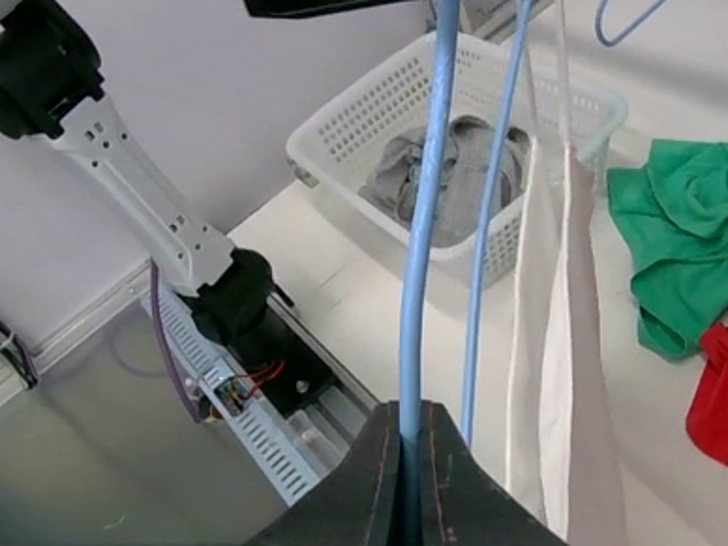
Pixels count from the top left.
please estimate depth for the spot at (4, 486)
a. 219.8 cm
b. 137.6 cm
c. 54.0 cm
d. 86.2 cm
d.
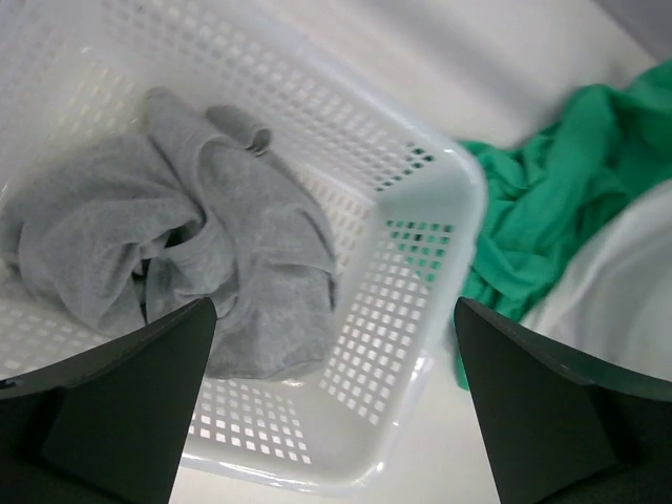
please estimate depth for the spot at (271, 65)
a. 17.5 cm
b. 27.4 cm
b.
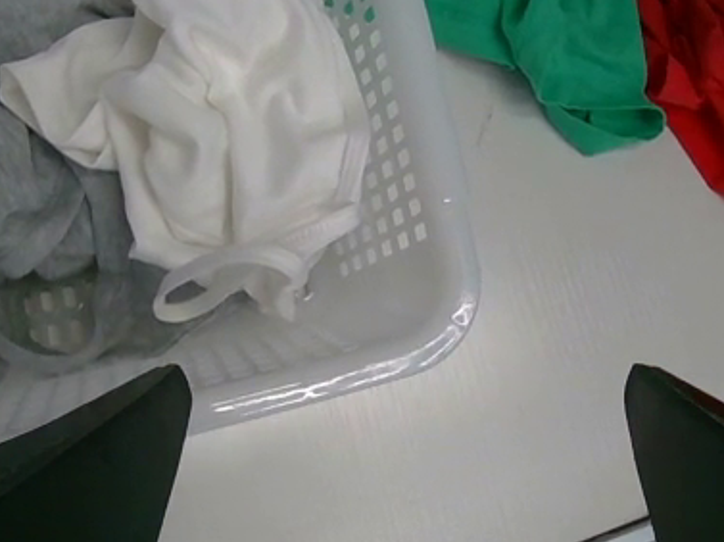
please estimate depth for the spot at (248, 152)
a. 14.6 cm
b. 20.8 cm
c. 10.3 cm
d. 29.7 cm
d.
